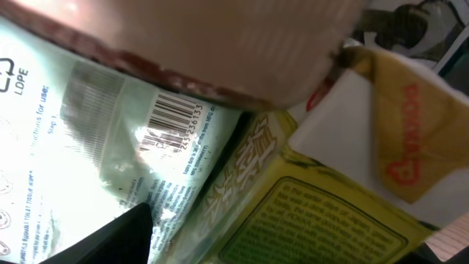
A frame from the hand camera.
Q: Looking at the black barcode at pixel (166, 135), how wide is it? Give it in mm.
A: Around 12 mm
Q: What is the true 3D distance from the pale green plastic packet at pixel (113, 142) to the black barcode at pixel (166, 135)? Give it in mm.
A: Around 17 mm
